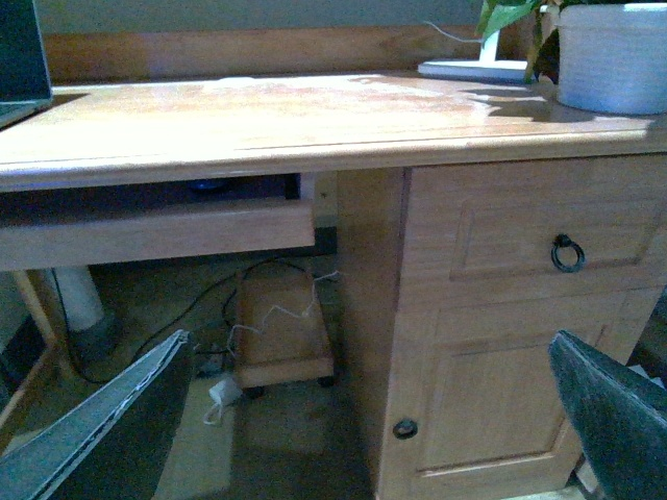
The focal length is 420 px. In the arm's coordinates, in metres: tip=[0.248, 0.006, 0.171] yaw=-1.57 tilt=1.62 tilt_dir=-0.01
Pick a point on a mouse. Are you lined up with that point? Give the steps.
Mouse: pixel (210, 186)
Going straight down, the gripper lands at: (365, 472)
Offset right in the image ≈ -0.136 m
Offset up in the image ≈ 0.329 m
Image right, in the arm's axes = (cos(yaw), sin(yaw)) = (cos(-1.57), sin(-1.57)) = (0.001, -1.000)
Image up, in the arm's axes = (-sin(yaw), cos(yaw)) = (1.000, 0.001)
Move = offset right · image right + offset up · image up = -0.136 · (0.001, -1.000) + 0.329 · (1.000, 0.001) = (0.329, 0.136) m
Target = tip + move = (0.248, 0.006) + (0.329, 0.136) = (0.577, 0.142) m
Length of the move = √(0.329² + 0.136²) = 0.356 m
Lined up (within 0.02 m)? 0.356 ≥ 0.02, so no
